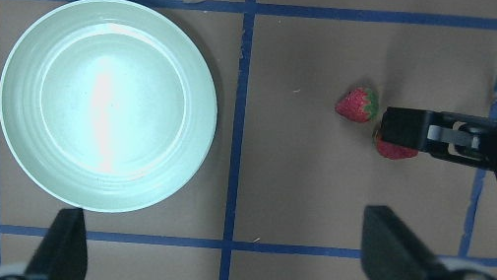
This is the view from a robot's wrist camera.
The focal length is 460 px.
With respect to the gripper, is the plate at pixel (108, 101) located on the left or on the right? Left, no doubt.
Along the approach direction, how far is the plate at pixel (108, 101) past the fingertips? About 0.276 metres.
